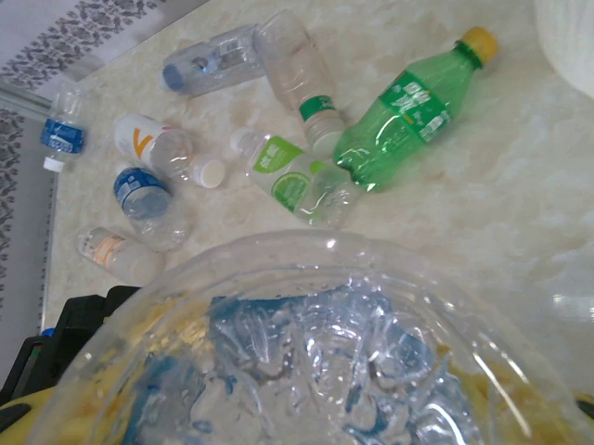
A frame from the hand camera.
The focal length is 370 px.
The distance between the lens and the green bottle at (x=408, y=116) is thirty centimetres.
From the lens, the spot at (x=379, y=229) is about thirty-six centimetres away.
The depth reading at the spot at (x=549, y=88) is thirty centimetres.
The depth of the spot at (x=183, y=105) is fifty-five centimetres.
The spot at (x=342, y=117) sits forty centimetres from the camera.
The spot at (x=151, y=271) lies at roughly fifty centimetres from the camera.
